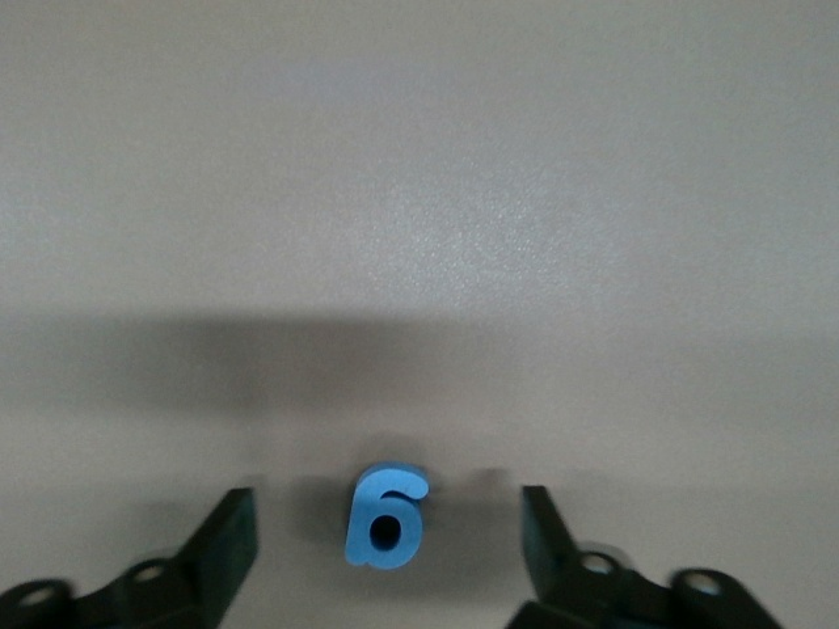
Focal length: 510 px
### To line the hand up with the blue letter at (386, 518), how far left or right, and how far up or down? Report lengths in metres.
left 0.001, down 0.005

